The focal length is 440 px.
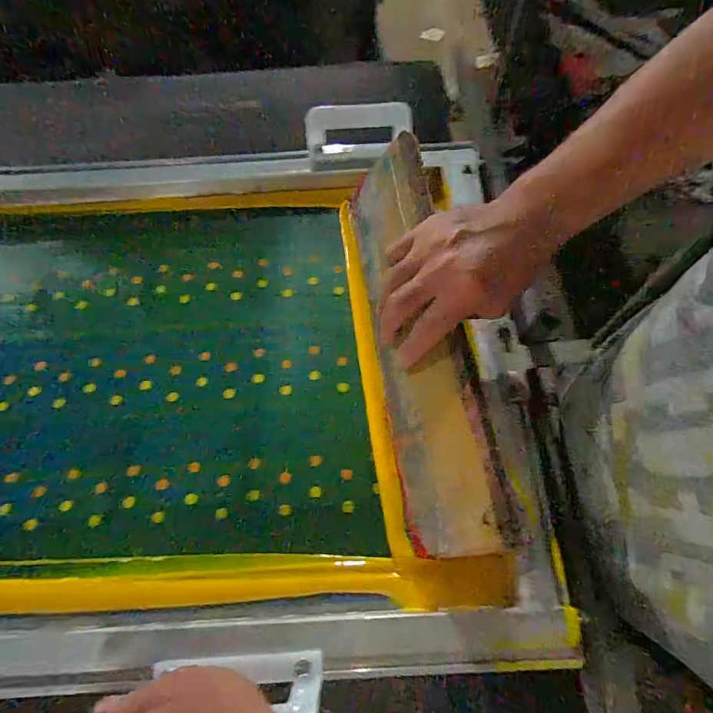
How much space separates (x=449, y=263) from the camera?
1.103 feet

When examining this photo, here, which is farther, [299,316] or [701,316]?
[299,316]

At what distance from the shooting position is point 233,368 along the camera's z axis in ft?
1.46

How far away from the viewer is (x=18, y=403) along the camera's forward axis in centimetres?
43.9

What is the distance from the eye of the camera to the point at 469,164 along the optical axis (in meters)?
0.52

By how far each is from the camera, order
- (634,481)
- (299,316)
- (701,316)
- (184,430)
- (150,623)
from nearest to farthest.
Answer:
(701,316)
(634,481)
(150,623)
(184,430)
(299,316)

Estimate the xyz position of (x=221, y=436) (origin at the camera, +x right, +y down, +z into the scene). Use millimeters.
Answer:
(-130, 76, 419)

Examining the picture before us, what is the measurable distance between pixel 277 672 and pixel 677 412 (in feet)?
1.04

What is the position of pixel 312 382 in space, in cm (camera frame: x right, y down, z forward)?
(-4.4, 2.6, 43.6)

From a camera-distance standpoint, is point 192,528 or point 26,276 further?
point 26,276

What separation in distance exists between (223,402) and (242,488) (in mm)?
87

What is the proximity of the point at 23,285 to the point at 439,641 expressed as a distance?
0.55 m

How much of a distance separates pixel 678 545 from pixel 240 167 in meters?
0.55

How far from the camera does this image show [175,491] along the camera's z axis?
39.9cm

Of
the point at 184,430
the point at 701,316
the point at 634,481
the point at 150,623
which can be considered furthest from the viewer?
the point at 184,430

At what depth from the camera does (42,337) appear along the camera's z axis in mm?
471

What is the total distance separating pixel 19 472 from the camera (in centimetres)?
41.2

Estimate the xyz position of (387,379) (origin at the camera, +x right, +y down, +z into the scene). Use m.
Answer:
(0.029, 0.022, 0.407)

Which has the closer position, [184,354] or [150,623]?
[150,623]

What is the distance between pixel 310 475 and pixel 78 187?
0.45 meters

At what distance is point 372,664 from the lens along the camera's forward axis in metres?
0.33

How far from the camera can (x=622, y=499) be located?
30.8 centimetres

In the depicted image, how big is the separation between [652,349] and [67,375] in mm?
520
